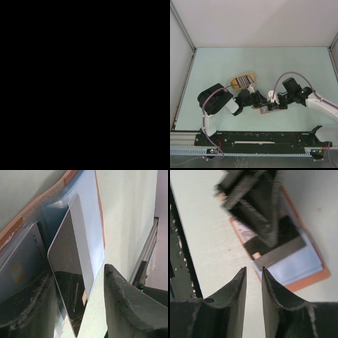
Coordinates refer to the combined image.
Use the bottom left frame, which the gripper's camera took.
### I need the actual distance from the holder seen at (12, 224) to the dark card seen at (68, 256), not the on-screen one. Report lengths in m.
Somewhere around 0.04 metres.

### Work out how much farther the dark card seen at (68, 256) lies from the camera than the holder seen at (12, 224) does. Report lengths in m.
Just about 0.03 metres.

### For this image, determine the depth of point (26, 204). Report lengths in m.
It's roughly 0.12 metres from the lens.

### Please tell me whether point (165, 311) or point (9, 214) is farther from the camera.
That would be point (9, 214).

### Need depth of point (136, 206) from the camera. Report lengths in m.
Roughly 0.39 metres from the viewpoint.

